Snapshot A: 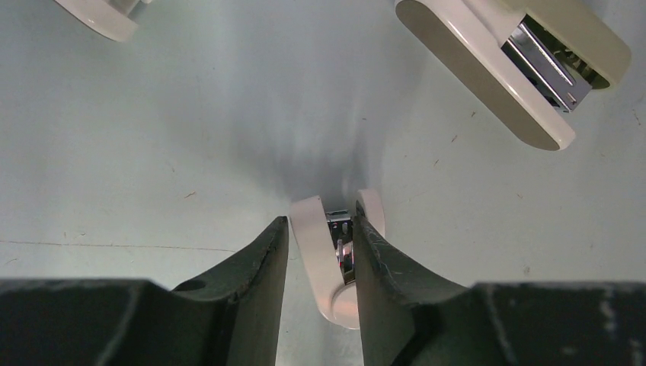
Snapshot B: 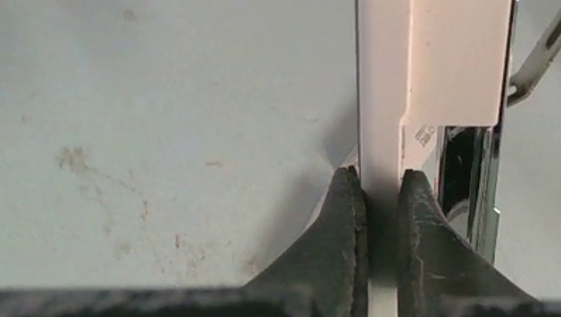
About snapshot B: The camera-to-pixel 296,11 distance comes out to 32.0 centimeters.
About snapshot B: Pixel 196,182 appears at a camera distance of 27.6 centimeters.
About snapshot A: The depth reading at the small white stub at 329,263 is 14.4 centimeters.
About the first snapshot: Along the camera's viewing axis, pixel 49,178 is 13.8 centimeters out.
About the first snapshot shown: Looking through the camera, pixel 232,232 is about 16.0 centimeters away.
